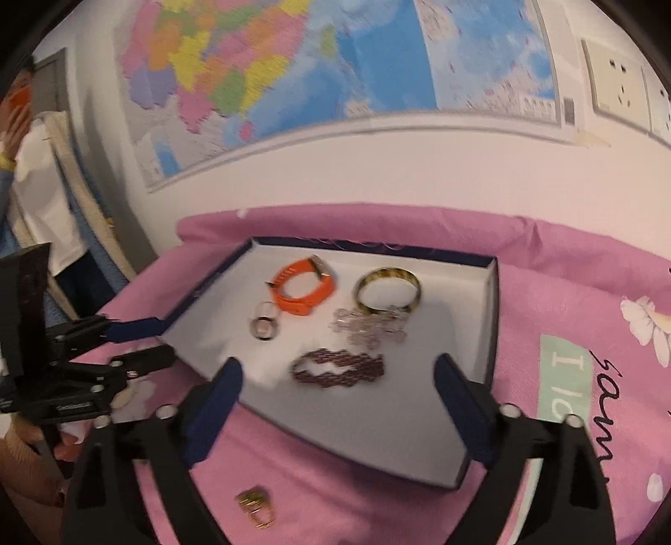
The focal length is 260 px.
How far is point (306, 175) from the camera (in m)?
0.331
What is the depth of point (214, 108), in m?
0.311
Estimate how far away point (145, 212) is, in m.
0.680
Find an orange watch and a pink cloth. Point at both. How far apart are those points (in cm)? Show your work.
Orange watch: at (301, 305), depth ≈ 22.5 cm
Pink cloth: at (308, 489), depth ≈ 12.1 cm
Offset across the image ≈ 10.7 cm
Depth offset = 22.5 − 12.1 = 10.4 cm
Total distance = √(offset across the image² + depth offset²) = √(10.7² + 10.4²) = 14.9 cm
